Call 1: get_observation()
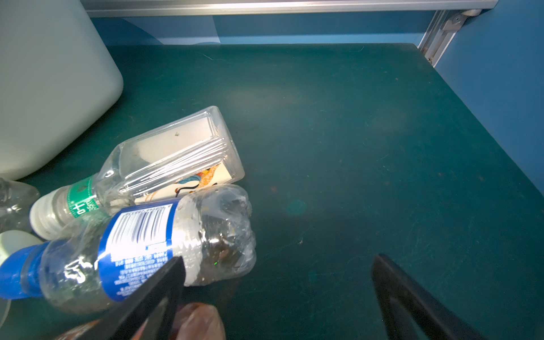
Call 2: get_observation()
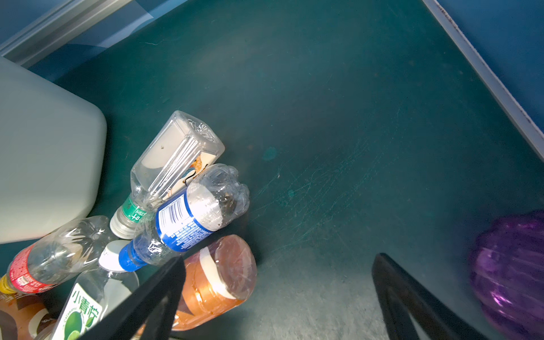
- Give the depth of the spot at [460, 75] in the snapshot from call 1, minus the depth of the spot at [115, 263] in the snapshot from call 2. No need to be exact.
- 9 cm
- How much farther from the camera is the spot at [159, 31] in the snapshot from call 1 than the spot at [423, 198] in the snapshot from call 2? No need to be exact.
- 18 cm
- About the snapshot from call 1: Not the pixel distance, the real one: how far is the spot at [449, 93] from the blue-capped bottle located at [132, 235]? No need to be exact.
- 40 cm
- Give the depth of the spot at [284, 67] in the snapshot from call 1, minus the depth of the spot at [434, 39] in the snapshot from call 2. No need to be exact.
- 11 cm
